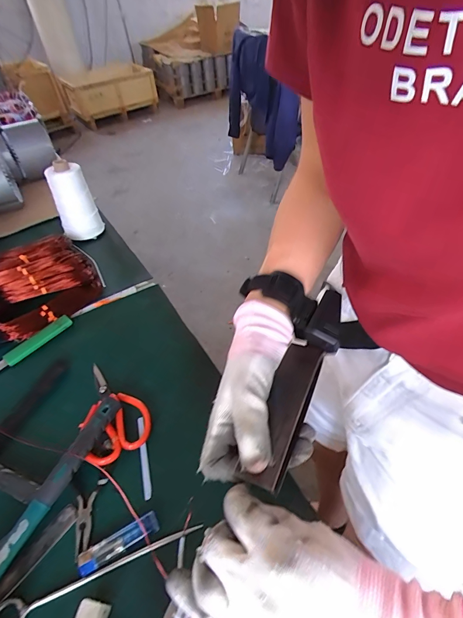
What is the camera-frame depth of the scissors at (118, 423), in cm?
48.3
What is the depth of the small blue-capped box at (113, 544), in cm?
37.3
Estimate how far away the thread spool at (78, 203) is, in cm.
75.9
